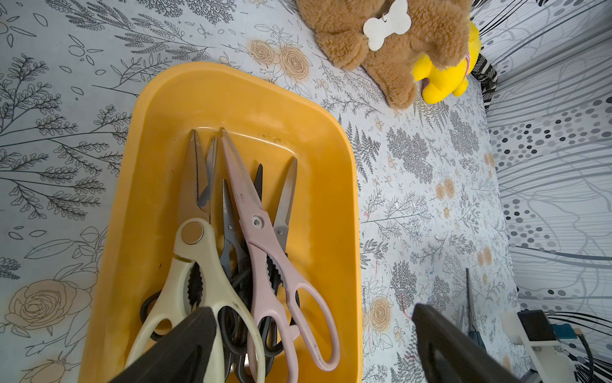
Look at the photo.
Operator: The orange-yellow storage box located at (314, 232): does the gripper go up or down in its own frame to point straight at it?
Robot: down
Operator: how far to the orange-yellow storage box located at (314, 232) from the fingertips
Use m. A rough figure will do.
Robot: roughly 0.14 metres
